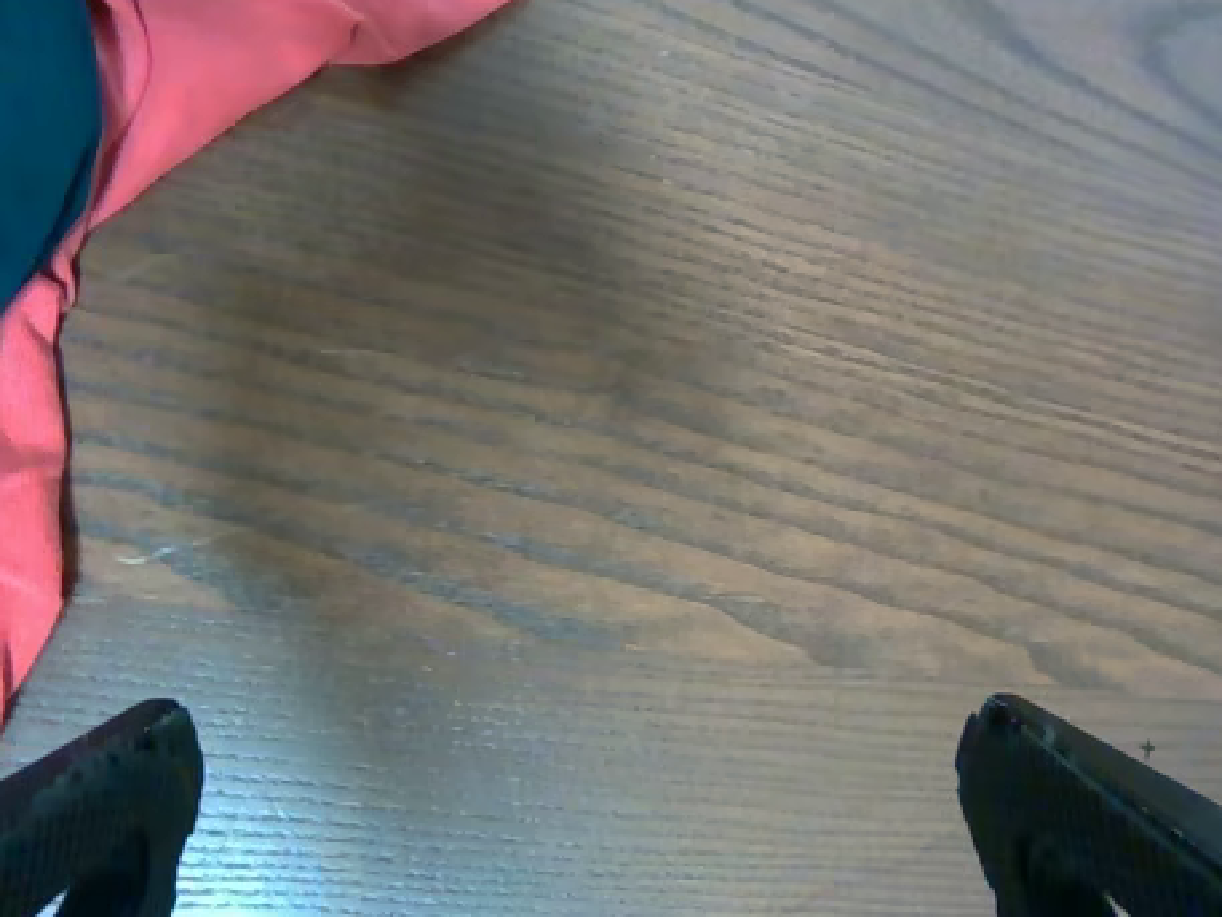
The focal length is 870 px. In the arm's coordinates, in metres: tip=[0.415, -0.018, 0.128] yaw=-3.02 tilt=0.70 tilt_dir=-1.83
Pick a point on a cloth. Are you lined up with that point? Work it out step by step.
Cloth: at (217, 25)
Going straight down, the gripper lands at: (420, 662)
Error right in the picture ~ -0.061 m
Error up in the picture ~ 0.159 m
Picture right, in the arm's axes = (cos(yaw), sin(yaw)) = (cos(-3.02), sin(-3.02)) = (-0.993, -0.121)
Picture up, in the arm's axes = (-sin(yaw), cos(yaw)) = (0.121, -0.993)
Move = error right * picture right + error up * picture up = -0.061 * (-0.993, -0.121) + 0.159 * (0.121, -0.993) = (0.080, -0.151) m
Goal = tip + move = (0.415, -0.018) + (0.080, -0.151) = (0.495, -0.169) m
Distance to move = sqrt(0.080**2 + (-0.151)**2) = 0.171 m
Lined up (within 0.02 m)? 0.171 >= 0.02, so no
